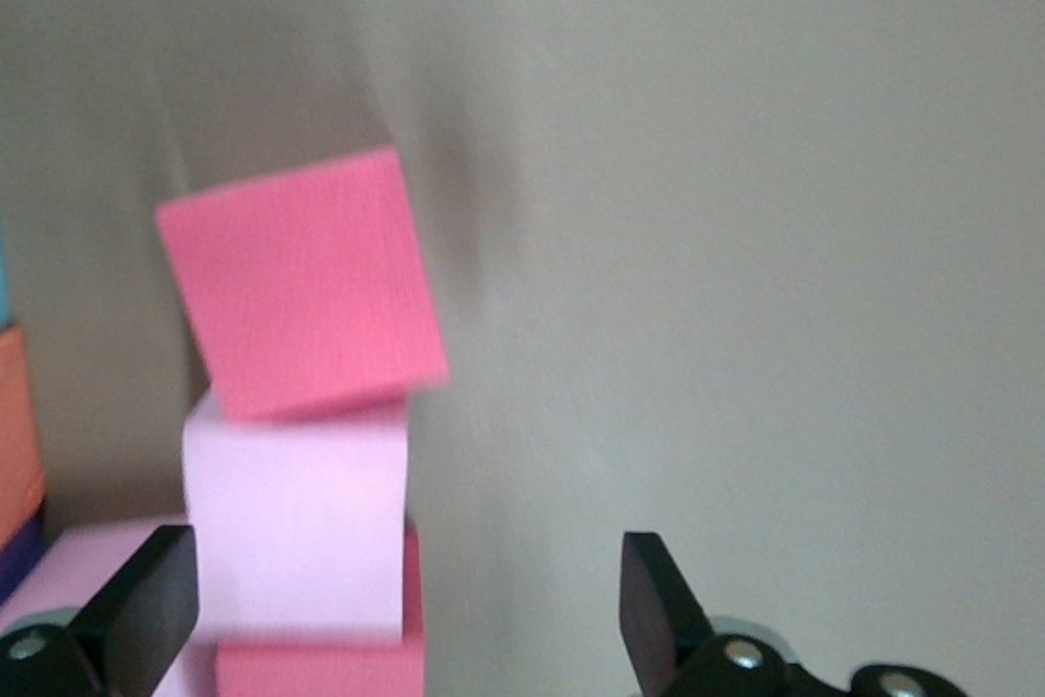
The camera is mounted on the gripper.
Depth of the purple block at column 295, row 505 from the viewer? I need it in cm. ~18.6 centimetres.
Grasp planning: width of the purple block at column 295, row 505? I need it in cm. ~5.4 centimetres.
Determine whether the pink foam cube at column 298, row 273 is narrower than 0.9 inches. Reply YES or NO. NO.
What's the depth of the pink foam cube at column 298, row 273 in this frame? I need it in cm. ~17.2 centimetres.
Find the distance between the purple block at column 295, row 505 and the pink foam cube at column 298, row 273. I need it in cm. ~6.1 centimetres.
